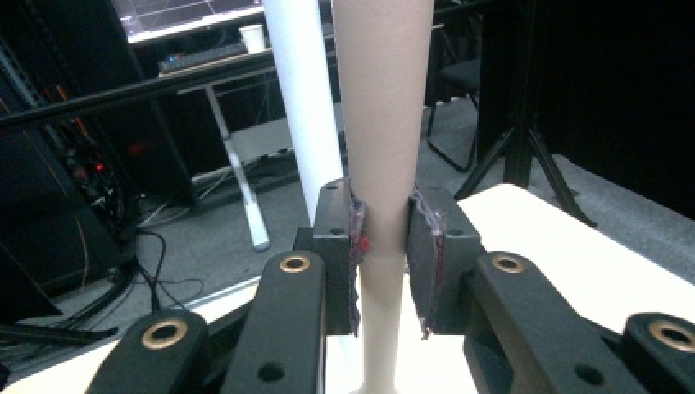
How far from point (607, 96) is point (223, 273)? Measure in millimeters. 1492 millimeters.
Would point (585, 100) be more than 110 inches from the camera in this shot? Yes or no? No.
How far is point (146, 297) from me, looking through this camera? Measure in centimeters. 132.8 centimeters.
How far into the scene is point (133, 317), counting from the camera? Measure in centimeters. 125.9 centimeters.
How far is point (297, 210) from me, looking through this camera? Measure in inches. 63.6 inches.
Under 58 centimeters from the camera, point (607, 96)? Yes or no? No.
